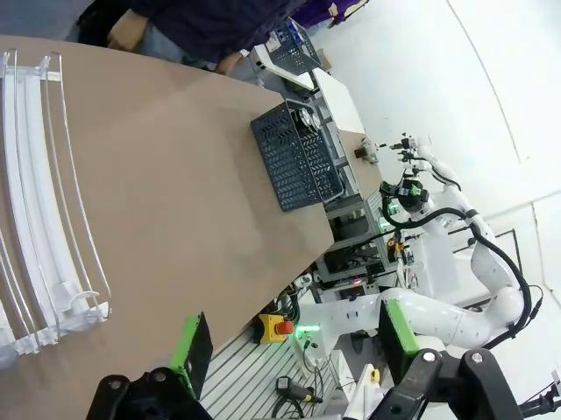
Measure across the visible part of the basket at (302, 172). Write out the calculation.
Real span ≈ 28.2 cm
Edges: (278, 106), (314, 203)
Span in pixels = √((314 - 278)² + (203 - 106)²) = 103 px
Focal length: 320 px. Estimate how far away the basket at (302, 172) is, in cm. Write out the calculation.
Depth = focal length × real span / span in pixels = 320 × 28.2 / 103 = 87.6 cm
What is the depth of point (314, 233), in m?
1.039
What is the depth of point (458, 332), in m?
0.755
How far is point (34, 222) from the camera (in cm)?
30.9
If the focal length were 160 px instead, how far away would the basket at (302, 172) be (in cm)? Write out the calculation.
Depth = focal length × real span / span in pixels = 160 × 28.2 / 103 = 43.8 cm
